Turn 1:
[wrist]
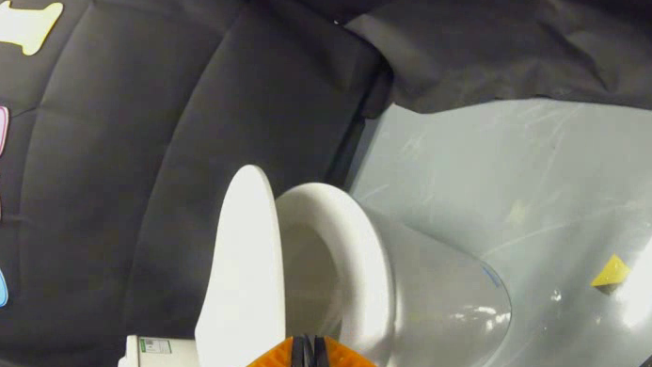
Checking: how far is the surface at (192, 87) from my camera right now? 73.0 centimetres
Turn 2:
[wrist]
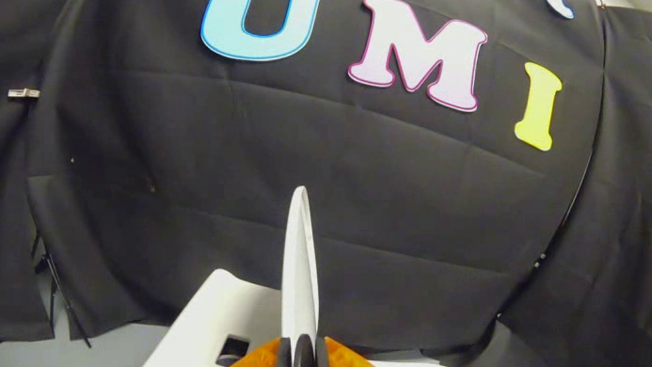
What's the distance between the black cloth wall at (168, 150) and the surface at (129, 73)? 31.5 centimetres
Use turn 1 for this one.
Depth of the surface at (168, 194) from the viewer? 78.9 centimetres
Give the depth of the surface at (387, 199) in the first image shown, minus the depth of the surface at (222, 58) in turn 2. 27.8 centimetres
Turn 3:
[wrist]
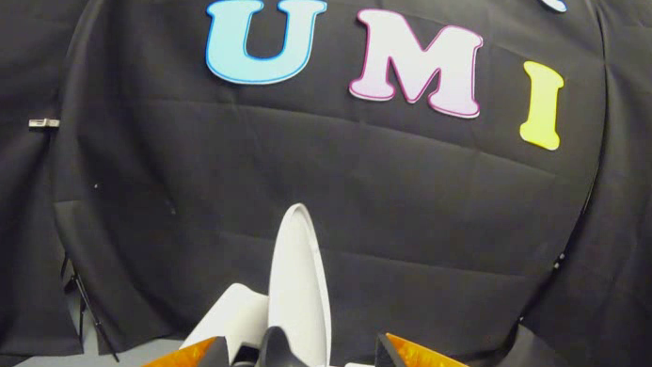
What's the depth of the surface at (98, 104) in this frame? 79.2 centimetres
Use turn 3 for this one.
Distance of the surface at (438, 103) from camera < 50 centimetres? No
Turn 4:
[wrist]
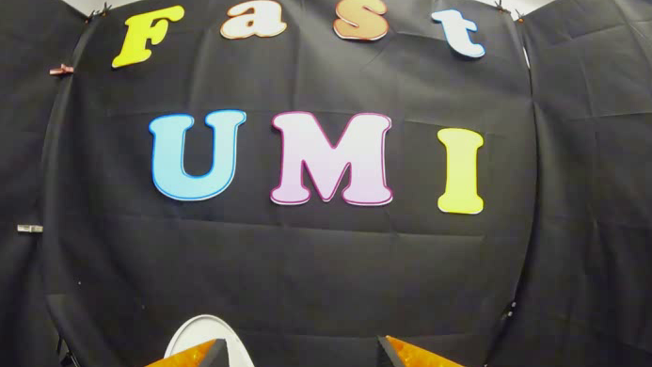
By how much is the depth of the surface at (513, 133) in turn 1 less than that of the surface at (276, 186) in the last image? 22.4 centimetres
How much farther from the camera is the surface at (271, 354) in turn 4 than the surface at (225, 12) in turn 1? 19.9 centimetres
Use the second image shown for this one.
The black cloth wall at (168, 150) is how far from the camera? 78.9 centimetres
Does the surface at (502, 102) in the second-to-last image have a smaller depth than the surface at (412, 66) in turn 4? Yes
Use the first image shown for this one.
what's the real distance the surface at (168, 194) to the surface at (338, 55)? 74.6 centimetres
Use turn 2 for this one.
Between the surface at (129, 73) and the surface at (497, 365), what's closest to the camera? The surface at (129, 73)
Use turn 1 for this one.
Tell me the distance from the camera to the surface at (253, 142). 89.3 centimetres
